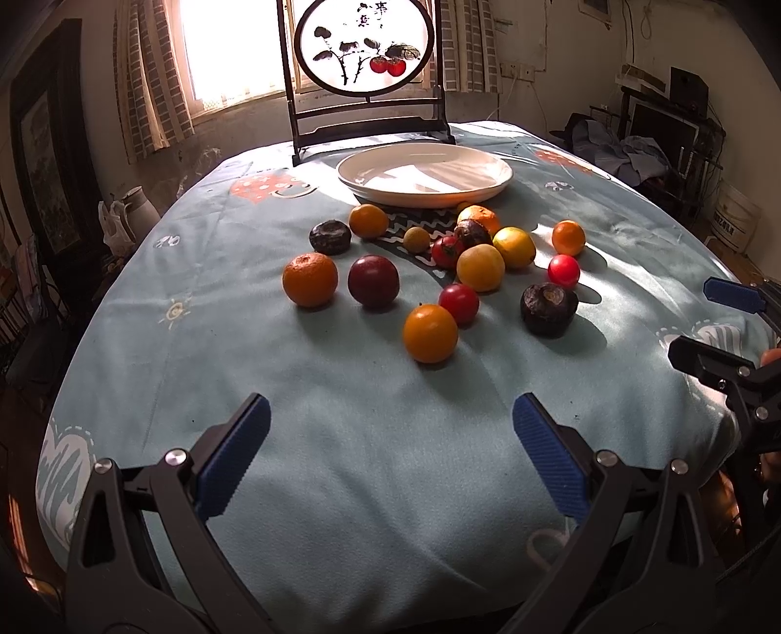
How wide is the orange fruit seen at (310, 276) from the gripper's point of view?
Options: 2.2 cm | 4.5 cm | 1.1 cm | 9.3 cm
4.5 cm
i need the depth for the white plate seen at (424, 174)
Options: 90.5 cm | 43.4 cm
43.4 cm
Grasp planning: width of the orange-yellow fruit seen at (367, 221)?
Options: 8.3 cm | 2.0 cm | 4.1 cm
4.1 cm
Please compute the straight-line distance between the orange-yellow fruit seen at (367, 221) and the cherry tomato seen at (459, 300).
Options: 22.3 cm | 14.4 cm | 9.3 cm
14.4 cm
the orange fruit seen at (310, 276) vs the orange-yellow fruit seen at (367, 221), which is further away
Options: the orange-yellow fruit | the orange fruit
the orange-yellow fruit
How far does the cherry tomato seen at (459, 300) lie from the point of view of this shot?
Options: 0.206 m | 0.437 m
0.206 m
